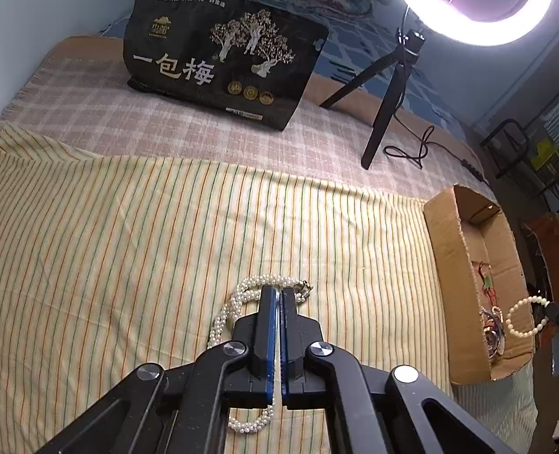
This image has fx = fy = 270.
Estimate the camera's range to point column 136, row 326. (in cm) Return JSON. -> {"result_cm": 18.3}
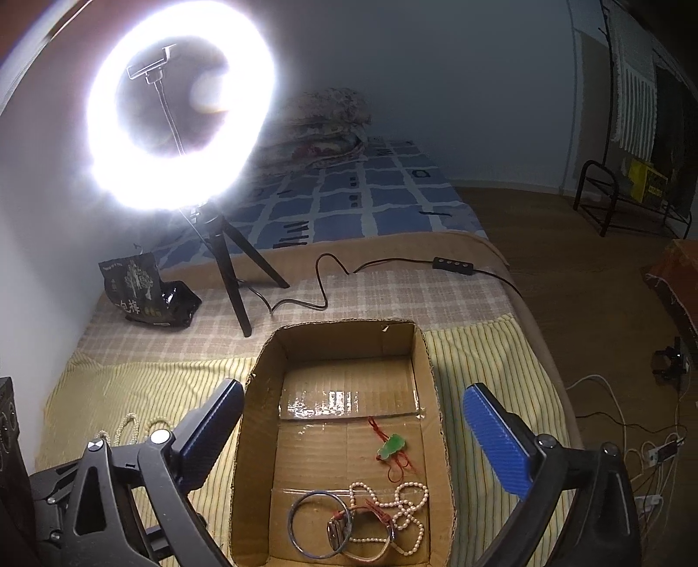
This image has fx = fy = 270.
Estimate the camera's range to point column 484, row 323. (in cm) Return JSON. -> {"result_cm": 33.6}
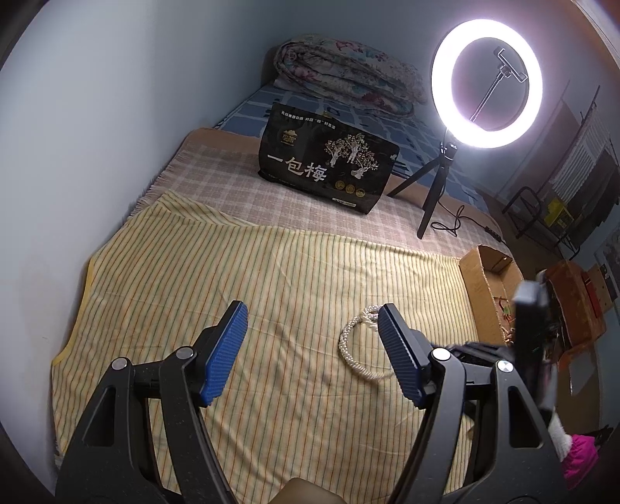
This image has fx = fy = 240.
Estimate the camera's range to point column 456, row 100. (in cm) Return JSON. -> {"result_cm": 29.4}
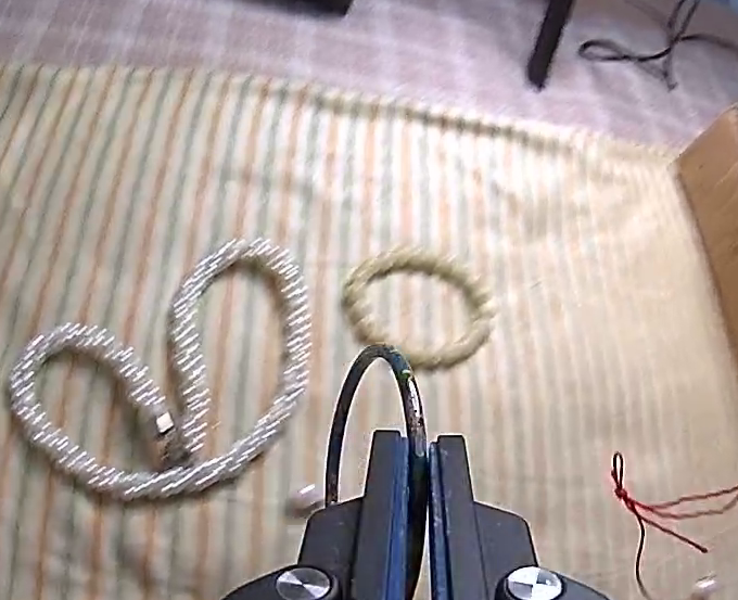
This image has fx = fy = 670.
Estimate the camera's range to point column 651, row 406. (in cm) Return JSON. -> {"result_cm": 29.7}
